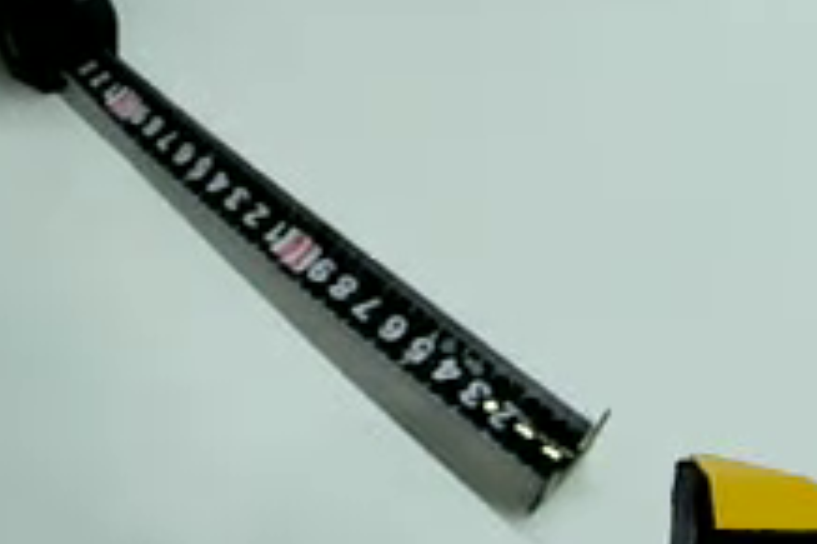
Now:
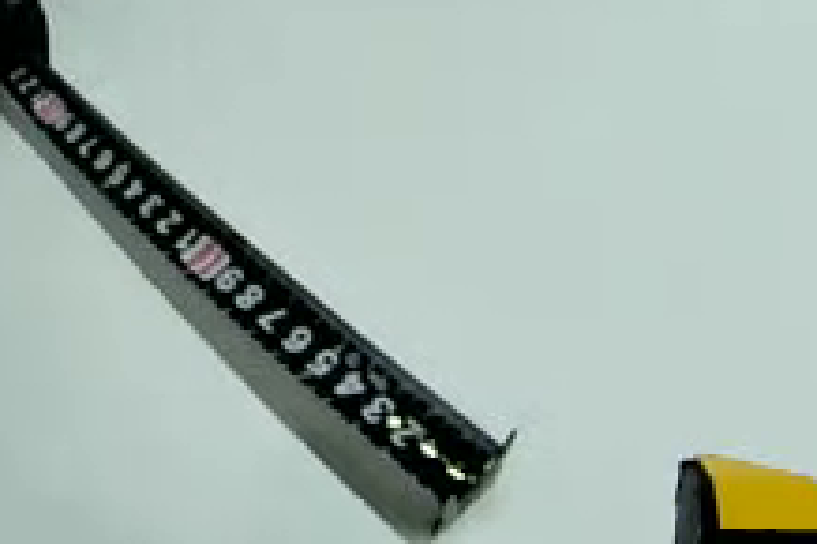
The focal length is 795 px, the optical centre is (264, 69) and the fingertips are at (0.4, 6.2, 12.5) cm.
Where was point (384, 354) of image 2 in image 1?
[478, 340]
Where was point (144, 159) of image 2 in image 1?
[227, 153]
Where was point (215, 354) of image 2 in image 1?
[309, 343]
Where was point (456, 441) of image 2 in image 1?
[550, 421]
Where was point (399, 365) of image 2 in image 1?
[493, 350]
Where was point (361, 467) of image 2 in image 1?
[461, 448]
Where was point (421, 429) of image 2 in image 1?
[517, 411]
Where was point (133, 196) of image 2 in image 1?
[217, 190]
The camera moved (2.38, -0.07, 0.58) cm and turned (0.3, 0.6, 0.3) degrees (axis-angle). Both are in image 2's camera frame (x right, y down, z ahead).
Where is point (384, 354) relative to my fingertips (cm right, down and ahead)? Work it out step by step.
Same point in image 1: (478, 340)
Lens distortion: too large to triangulate
Estimated depth: about 19.2 cm
Right of the camera: about 3.1 cm
Down from the camera: about 7.2 cm
From the fingertips = (right, down, depth) - fingertips = (3.1, 7.2, 19.2) - (0.4, 6.2, 12.5) = (2.7, 1.0, 6.7) cm
Between the fingers? no
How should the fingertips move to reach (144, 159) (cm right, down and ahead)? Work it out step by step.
Same point in image 1: (227, 153)
Lens distortion: small
Corrected for the turn = (227, 153) rotated by (-0.3, -0.6, -0.3) degrees = (219, 157)
Disparity in x = 219 - 144 = 75 px
Pixels from centre = 219 - 264 = -45 px
Depth = (focal length * move right - pixels from centre * move ahead) / disparity = (795 * 2.38 - (-45) * 0.58) / 75 = (1892.1 - (-26.1)) / 75 = 1918.2 / 75 = 25.6 cm
Right of the camera = (x - centre x) * depth / focal length = (144 - 264) * 25.6 / 795 = -3.9 cm
Down from the camera = (y - centre y) * depth / focal length = (159 - 69) * 25.6 / 795 = 2.9 cm
From the fingertips = (right, down, depth) - fingertips = (-3.9, 2.9, 25.6) - (0.4, 6.2, 12.5) = (-4.3, -3.3, 13.1) cm
Between the fingers? no
